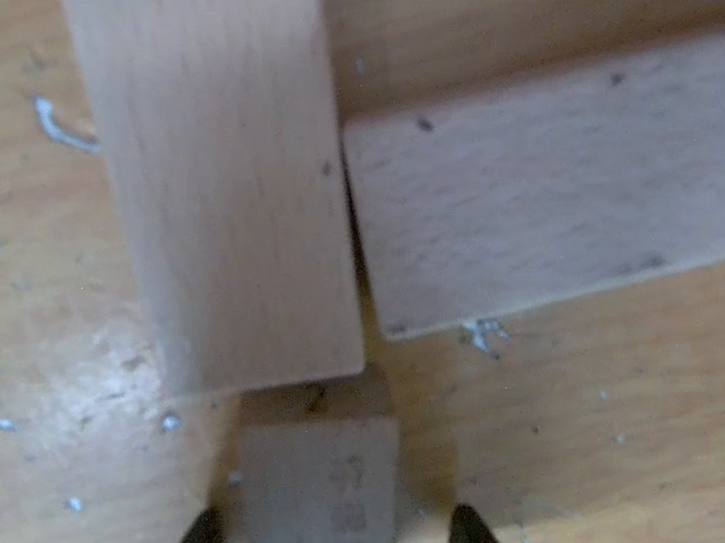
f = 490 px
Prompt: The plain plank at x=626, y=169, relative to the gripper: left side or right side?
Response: right

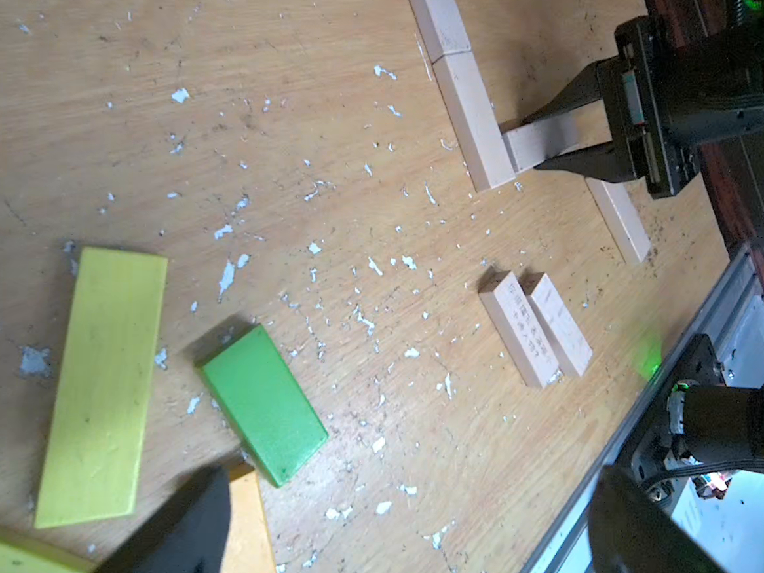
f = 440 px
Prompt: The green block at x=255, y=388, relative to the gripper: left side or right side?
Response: left

